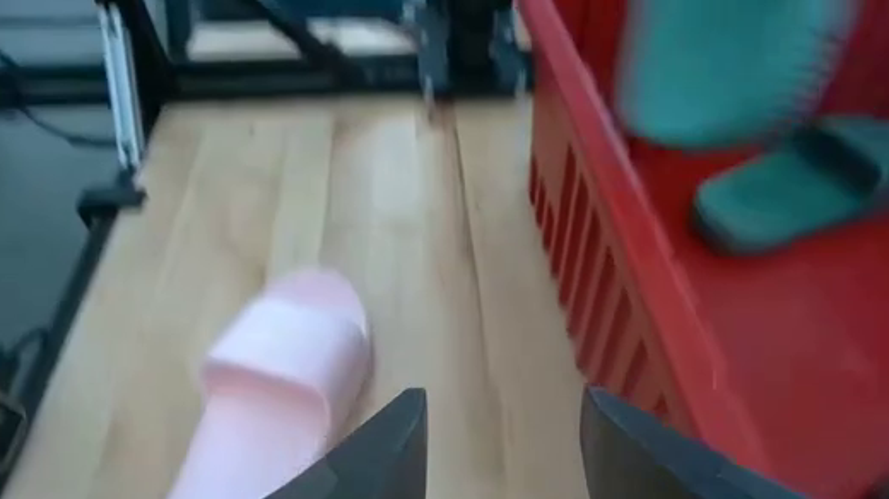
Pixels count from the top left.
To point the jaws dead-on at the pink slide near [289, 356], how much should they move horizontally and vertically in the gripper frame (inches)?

4.8 inches left, 3.9 inches down.

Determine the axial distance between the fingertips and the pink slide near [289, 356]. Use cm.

23.3 centimetres.

